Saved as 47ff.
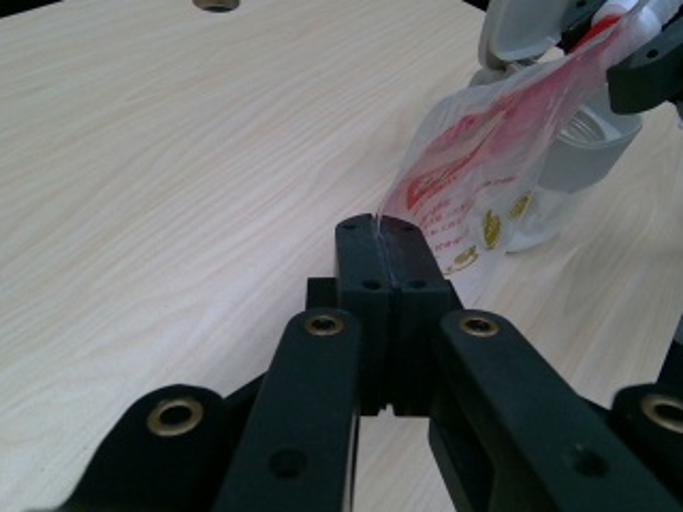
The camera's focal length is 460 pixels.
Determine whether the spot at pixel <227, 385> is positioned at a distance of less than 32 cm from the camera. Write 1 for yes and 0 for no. 1
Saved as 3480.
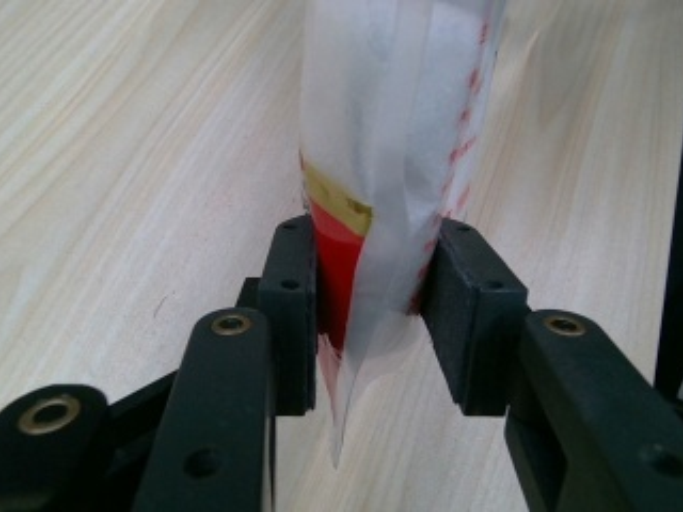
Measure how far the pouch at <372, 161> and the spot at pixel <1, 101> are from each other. 21.6 cm
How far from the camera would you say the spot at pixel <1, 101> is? 20.9 cm
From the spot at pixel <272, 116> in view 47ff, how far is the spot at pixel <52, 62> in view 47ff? 19.3 cm
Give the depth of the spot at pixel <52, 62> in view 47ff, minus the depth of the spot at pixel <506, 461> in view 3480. 23.2 cm
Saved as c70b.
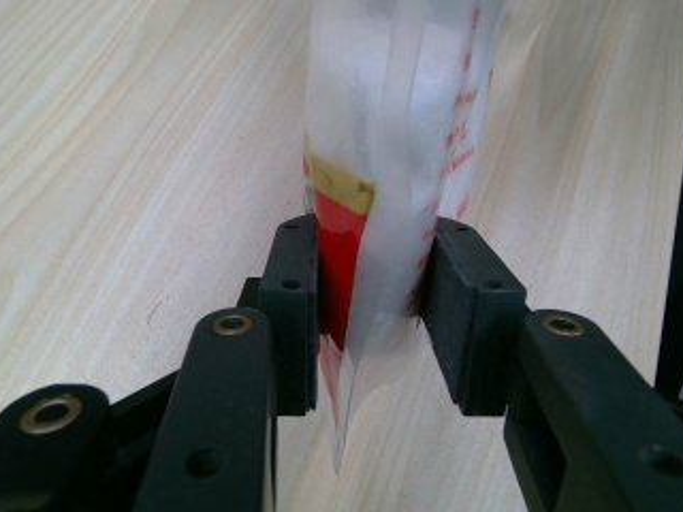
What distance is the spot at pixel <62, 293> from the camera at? 17.2 cm
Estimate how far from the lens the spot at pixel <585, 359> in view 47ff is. 28.9 cm
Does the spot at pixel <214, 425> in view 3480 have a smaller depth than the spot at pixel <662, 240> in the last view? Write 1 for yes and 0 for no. 1
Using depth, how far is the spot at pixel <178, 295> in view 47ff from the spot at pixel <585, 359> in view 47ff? 25.5 cm
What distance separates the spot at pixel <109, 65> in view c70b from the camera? 21.9 cm
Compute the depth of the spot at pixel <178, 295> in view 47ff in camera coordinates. 27.6 cm
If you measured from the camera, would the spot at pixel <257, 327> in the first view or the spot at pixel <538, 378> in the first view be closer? The spot at pixel <538, 378> in the first view
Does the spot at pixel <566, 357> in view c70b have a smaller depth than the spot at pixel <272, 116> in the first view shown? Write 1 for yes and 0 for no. 1
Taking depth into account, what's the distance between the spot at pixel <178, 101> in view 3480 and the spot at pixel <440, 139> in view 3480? 17.5 cm
